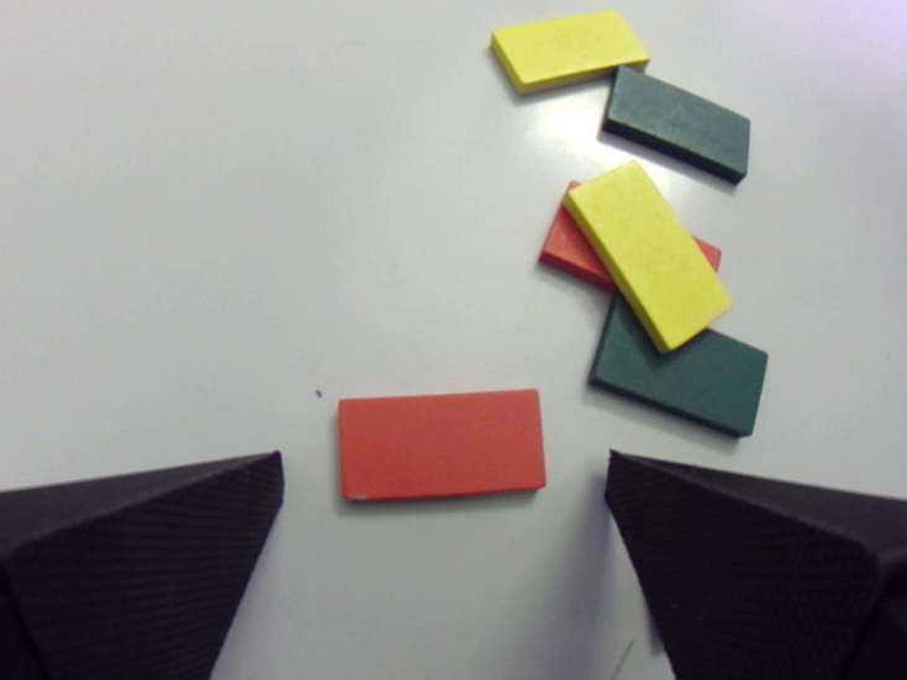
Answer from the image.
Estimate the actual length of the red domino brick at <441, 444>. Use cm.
~4.2 centimetres
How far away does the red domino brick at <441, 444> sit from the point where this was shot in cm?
~11.2 centimetres
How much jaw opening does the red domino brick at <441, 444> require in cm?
~2.1 centimetres
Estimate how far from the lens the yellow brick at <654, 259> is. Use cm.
~11.7 centimetres
